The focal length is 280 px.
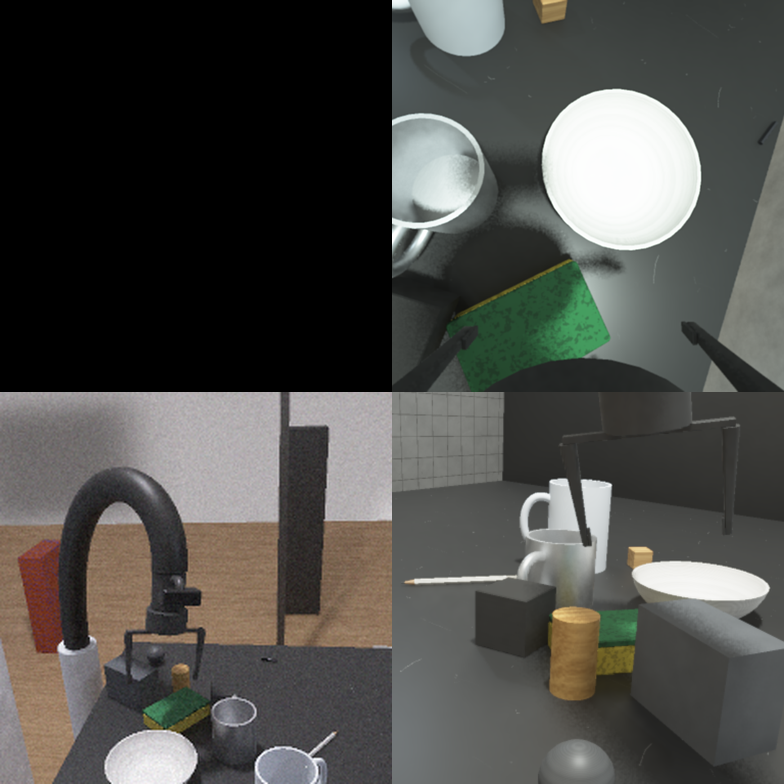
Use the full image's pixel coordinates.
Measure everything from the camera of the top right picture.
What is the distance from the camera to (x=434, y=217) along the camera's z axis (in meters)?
0.23

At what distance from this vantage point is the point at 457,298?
8.51 inches

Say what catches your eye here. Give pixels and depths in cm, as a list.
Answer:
- sponge (530, 326): 20.8 cm
- bowl (620, 169): 27.3 cm
- cube (550, 10): 27.5 cm
- mug (423, 183): 23.5 cm

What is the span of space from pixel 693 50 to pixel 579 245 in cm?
25.7

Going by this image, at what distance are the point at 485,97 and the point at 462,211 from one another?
0.463 ft

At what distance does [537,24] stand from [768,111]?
0.28 metres

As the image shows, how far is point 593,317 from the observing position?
21.9 cm

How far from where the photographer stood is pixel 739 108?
12.61 inches

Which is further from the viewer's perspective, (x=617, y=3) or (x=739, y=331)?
(x=739, y=331)

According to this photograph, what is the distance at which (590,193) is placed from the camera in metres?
0.26

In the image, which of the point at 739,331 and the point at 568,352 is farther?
the point at 739,331

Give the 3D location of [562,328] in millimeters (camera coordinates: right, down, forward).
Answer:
(-20, 102, 212)

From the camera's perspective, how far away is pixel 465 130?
0.583ft

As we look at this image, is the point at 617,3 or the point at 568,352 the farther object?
the point at 617,3

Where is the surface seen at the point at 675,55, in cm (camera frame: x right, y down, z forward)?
(9.9, -15.9, 31.5)

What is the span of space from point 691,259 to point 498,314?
0.609ft

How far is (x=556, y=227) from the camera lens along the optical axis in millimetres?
255

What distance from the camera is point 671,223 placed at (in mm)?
244
